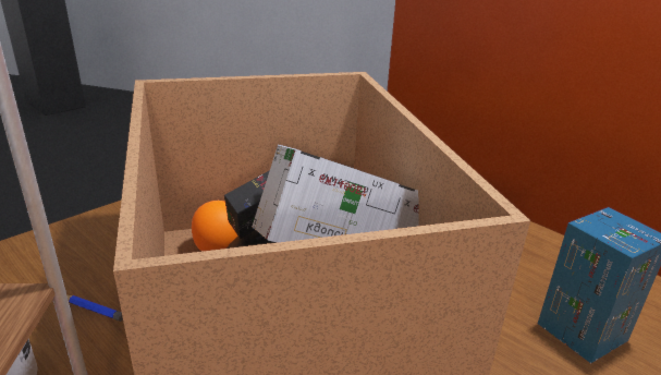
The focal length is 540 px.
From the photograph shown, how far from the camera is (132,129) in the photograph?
539 mm

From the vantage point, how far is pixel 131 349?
1.209ft

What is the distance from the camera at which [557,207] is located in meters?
1.044

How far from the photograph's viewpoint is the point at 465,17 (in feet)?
3.489

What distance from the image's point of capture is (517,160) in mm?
1074

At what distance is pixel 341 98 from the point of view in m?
0.749

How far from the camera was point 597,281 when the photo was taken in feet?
1.810

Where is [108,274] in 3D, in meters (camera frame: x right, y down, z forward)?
(-0.283, 0.110, 0.685)

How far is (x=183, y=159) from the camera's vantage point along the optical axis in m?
0.729

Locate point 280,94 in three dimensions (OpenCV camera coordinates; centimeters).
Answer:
(-6.6, -12.3, 72.3)

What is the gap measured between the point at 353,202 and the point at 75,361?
28.9cm

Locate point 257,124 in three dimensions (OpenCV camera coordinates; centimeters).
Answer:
(-9.9, -8.4, 73.4)

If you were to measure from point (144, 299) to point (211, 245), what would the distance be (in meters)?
0.334

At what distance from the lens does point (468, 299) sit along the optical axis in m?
0.435
